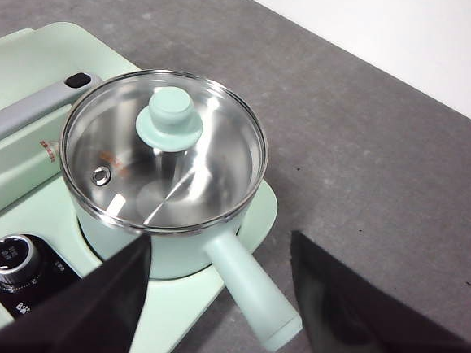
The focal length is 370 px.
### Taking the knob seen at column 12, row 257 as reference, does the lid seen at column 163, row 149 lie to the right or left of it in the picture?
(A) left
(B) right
(B)

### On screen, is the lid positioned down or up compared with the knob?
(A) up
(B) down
(A)

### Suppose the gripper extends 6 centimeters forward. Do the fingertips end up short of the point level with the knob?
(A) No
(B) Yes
(B)

